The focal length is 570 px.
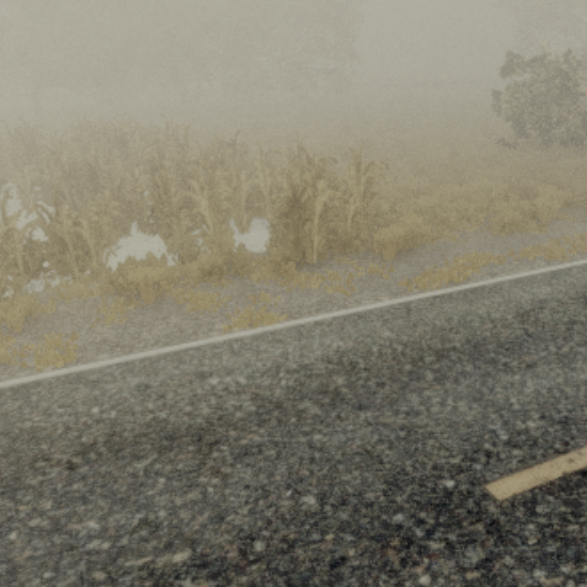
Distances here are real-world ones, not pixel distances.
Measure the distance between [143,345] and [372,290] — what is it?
11.9 feet

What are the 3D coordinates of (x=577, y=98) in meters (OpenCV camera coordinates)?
(9.27, -6.41, 17.90)

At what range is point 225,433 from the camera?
17.8 feet

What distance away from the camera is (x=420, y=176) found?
51.3ft

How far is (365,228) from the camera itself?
11407 mm

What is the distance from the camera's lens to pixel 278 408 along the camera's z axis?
228 inches

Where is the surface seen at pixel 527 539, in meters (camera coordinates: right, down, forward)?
(1.65, 1.70, 4.25)

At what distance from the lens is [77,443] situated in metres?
5.37

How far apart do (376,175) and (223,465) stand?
7401 millimetres

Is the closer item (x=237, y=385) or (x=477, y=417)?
(x=477, y=417)

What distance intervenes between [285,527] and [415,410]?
188 centimetres

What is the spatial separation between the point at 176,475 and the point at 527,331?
15.1ft

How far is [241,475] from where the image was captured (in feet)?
16.1

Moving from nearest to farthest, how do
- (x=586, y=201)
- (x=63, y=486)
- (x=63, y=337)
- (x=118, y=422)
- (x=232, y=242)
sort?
(x=63, y=486) → (x=118, y=422) → (x=63, y=337) → (x=232, y=242) → (x=586, y=201)

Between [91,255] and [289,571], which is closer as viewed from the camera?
[289,571]

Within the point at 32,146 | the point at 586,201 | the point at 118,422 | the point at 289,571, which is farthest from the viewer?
the point at 32,146

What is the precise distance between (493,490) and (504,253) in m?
6.73

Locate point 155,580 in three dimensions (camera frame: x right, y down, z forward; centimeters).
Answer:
(-91, 185, 401)

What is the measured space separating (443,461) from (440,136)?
20206mm

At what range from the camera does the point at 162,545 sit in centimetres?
427

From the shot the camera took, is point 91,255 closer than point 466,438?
No

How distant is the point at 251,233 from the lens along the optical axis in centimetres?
1298

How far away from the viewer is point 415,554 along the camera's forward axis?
4.15m
